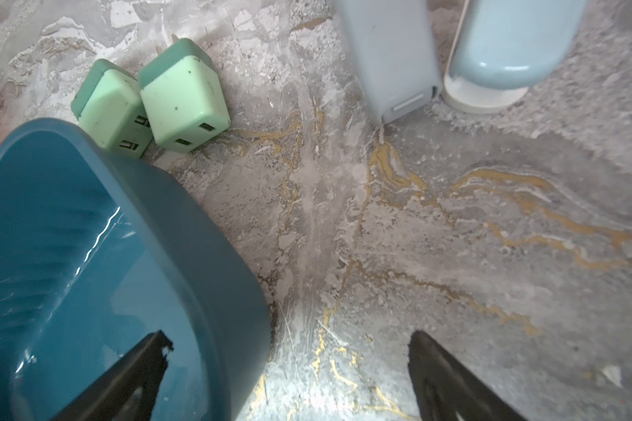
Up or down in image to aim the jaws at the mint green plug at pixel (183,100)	up
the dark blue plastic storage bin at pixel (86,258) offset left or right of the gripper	15.1 centimeters left
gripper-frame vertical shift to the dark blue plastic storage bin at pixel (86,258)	3.2 centimeters down
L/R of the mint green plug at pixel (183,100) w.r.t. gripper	left
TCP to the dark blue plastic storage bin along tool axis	8.9 centimeters
